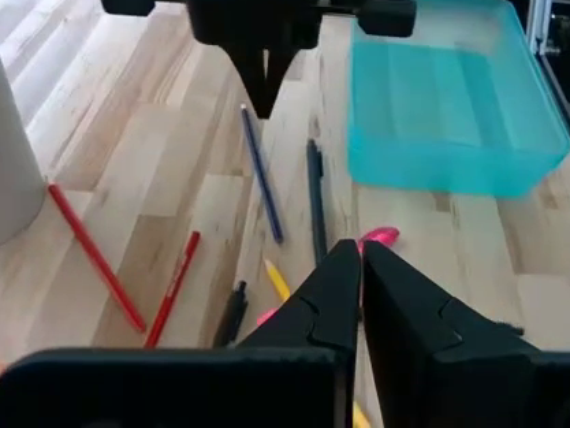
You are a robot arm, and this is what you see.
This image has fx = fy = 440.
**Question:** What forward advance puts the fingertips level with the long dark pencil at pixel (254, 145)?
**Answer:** about 31.4 cm

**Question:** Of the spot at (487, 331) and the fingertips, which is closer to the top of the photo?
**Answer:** the fingertips

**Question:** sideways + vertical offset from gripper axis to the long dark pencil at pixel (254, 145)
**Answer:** 7.9 cm to the left / 5.3 cm down

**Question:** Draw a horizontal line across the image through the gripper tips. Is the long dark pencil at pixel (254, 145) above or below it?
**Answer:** above

